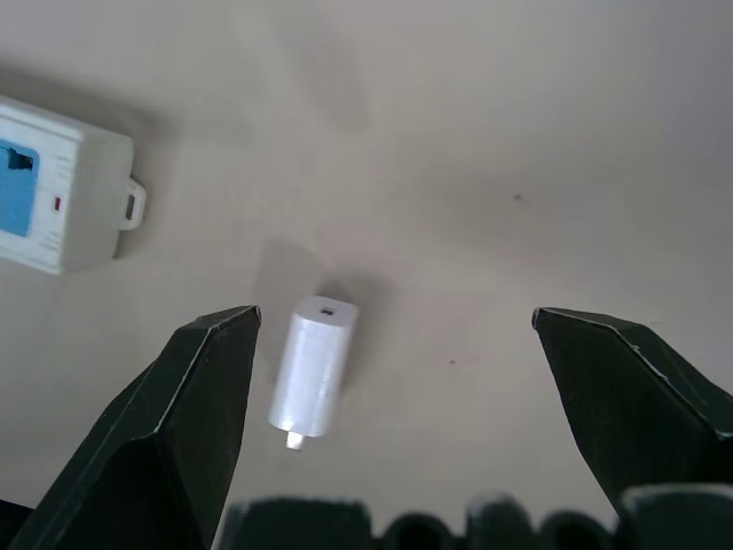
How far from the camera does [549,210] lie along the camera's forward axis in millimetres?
182

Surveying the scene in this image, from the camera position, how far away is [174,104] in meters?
0.188

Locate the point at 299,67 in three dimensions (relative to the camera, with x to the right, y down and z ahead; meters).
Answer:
(-0.024, -0.083, 0.181)

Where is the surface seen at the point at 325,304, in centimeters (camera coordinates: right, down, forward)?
(-1.4, 1.3, 19.0)

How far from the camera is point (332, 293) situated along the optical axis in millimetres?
201

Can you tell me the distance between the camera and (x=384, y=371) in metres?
0.205

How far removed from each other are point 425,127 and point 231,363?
13.2 cm

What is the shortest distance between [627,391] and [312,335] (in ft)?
0.389

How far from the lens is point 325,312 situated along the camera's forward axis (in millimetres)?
182

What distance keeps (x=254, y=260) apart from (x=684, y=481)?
0.558 ft

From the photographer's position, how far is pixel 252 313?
0.332ft

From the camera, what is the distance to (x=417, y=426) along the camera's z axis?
0.206 m

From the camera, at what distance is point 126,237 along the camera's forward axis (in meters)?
0.203

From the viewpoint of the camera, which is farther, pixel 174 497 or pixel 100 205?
pixel 100 205

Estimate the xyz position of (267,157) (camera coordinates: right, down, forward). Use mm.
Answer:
(-39, -49, 190)

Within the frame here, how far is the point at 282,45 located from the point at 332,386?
0.137 metres

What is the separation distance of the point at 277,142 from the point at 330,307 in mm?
72

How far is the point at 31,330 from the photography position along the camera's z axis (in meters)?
0.214

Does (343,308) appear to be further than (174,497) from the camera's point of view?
Yes
